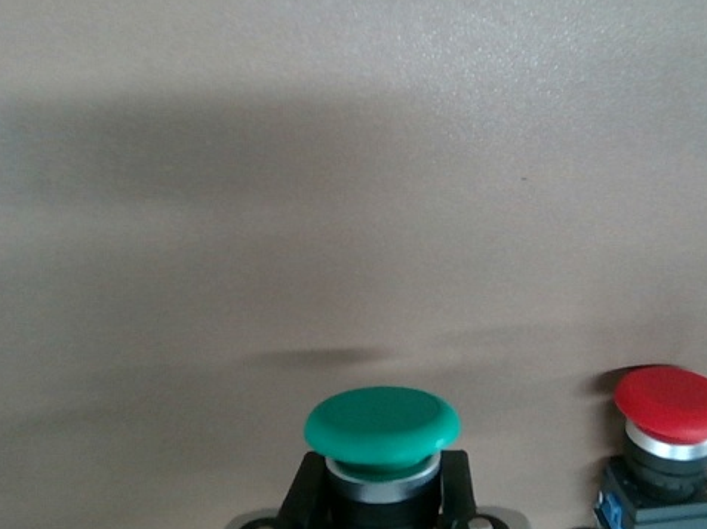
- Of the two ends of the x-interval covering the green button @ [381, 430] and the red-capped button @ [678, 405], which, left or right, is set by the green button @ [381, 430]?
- left
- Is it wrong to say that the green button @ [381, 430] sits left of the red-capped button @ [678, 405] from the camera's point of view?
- no
